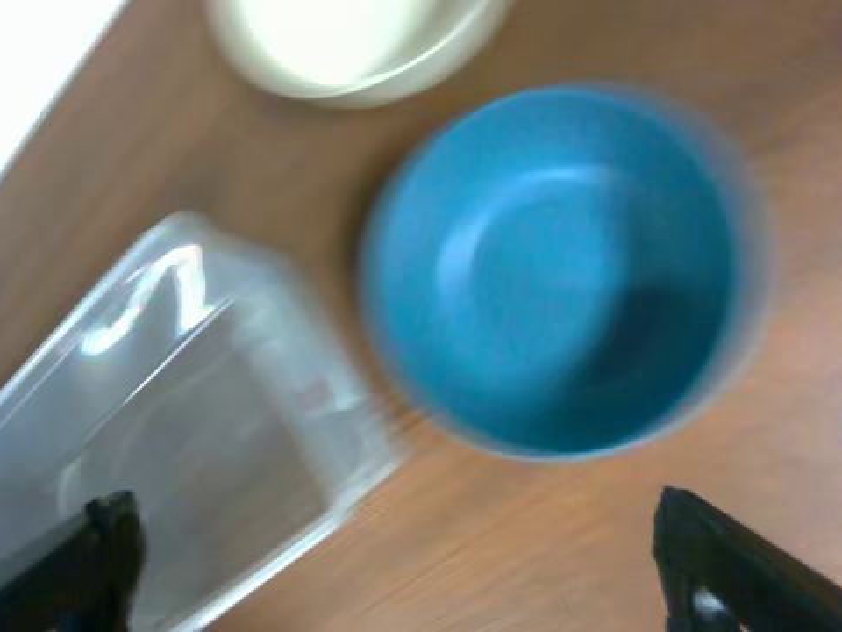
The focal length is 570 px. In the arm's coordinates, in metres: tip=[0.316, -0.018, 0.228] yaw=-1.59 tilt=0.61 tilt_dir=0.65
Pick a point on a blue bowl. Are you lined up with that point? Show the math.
Blue bowl: pixel (558, 287)
Where the gripper would land if lowered straight down: (556, 392)
Error right in the picture ≈ 0.001 m
Error up in the picture ≈ 0.058 m
Picture right, in the arm's axes = (cos(yaw), sin(yaw)) = (cos(-1.59), sin(-1.59)) = (-0.019, -1.000)
Picture up, in the arm's axes = (-sin(yaw), cos(yaw)) = (1.000, -0.019)
Move = error right * picture right + error up * picture up = 0.001 * (-0.019, -1.000) + 0.058 * (1.000, -0.019) = (0.058, -0.002) m
Target = tip + move = (0.316, -0.018) + (0.058, -0.002) = (0.374, -0.020) m
Distance to move = sqrt(0.058^2 + (-0.002)^2) = 0.058 m
Lined up (within 0.02 m)? 0.058 >= 0.02, so no
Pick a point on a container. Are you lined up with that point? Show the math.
Container: pixel (188, 401)
Where the gripper would land if lowered straight down: (556, 392)
Error right in the picture ≈ -0.266 m
Error up in the picture ≈ -0.019 m
Picture right, in the arm's axes = (cos(yaw), sin(yaw)) = (cos(-1.59), sin(-1.59)) = (-0.019, -1.000)
Picture up, in the arm's axes = (-sin(yaw), cos(yaw)) = (1.000, -0.019)
Move = error right * picture right + error up * picture up = -0.266 * (-0.019, -1.000) + (-0.019) * (1.000, -0.019) = (-0.014, 0.266) m
Target = tip + move = (0.316, -0.018) + (-0.014, 0.266) = (0.302, 0.248) m
Distance to move = sqrt((-0.014)^2 + 0.266^2) = 0.266 m
Lined up (within 0.02 m)? 0.266 >= 0.02, so no
